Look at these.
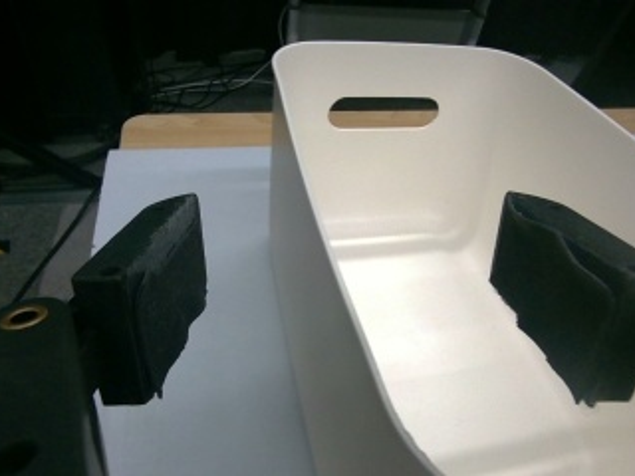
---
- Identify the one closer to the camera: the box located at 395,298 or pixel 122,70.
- The box located at 395,298
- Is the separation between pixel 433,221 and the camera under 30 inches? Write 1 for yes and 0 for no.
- 1
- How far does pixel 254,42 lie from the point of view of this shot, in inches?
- 72.2 inches
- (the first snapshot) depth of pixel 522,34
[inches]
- 63.2 inches
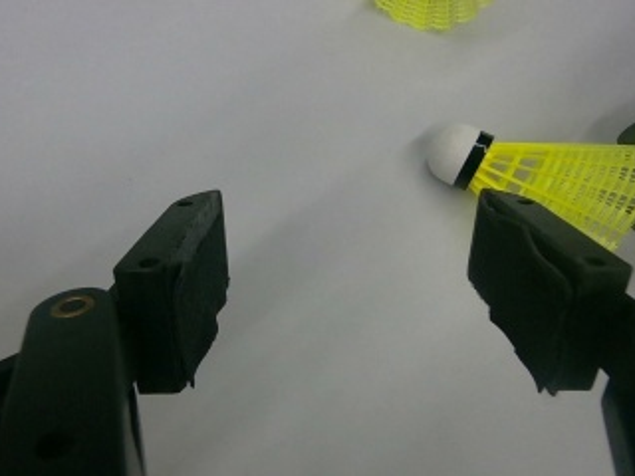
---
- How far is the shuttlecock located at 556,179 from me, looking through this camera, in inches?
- 6.5 inches
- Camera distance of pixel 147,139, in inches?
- 7.5 inches
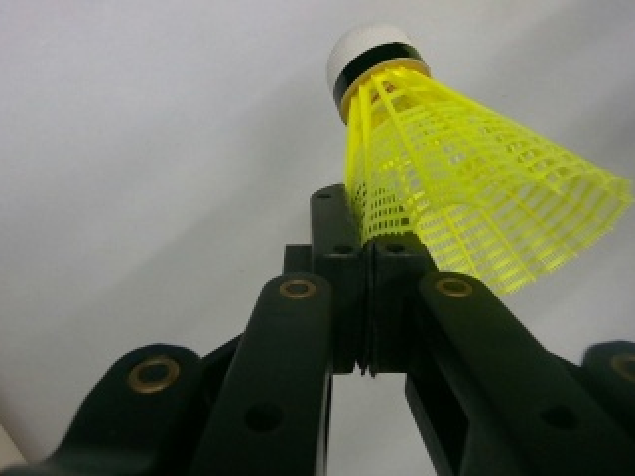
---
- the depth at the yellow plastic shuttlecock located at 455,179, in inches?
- 3.5 inches
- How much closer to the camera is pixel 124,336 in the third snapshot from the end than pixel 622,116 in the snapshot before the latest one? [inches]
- 6.1 inches
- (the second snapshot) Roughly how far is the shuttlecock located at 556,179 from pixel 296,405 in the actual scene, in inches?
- 5.4 inches
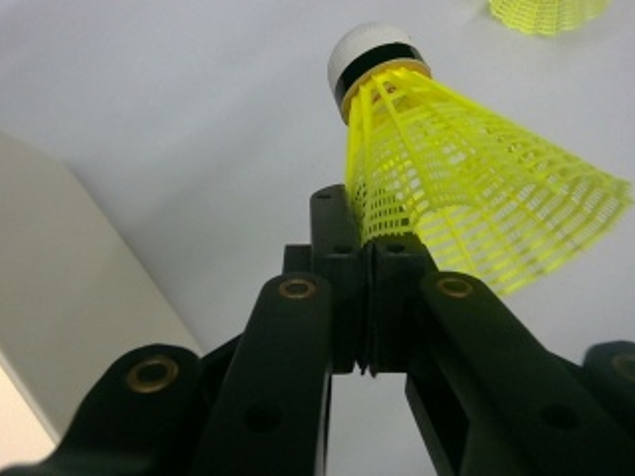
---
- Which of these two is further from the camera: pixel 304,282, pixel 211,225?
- Pixel 211,225
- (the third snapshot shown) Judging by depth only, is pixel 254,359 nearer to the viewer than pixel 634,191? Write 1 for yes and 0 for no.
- 1
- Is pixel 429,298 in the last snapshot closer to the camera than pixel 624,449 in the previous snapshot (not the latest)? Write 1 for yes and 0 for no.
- 0
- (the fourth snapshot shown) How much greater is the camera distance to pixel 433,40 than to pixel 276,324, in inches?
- 7.2 inches
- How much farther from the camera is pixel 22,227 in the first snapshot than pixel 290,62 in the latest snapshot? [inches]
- 36.4 inches
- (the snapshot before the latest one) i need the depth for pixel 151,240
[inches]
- 6.8 inches
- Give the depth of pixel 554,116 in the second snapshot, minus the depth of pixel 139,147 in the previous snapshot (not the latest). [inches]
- 1.7 inches
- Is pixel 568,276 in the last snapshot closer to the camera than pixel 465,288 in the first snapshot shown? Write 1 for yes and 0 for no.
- 1
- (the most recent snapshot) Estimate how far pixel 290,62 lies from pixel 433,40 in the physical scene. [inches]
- 3.4 inches
